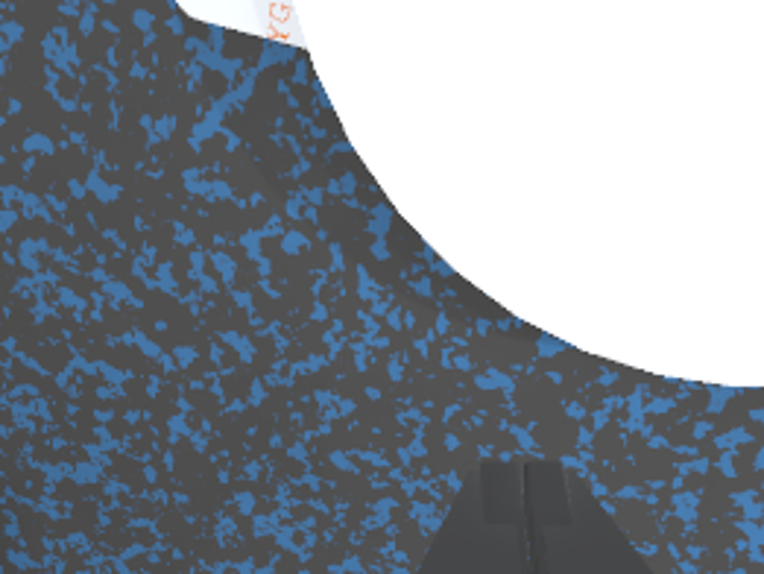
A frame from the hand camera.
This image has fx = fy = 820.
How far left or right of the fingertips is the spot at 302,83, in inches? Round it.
2 inches left to line up with the spot at 302,83.
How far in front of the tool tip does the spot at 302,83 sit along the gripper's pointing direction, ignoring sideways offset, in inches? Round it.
It's 4 inches.
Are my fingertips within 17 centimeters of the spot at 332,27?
yep
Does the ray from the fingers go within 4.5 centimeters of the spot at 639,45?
nope
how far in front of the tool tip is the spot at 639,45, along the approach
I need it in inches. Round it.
About 3 inches, forward only.
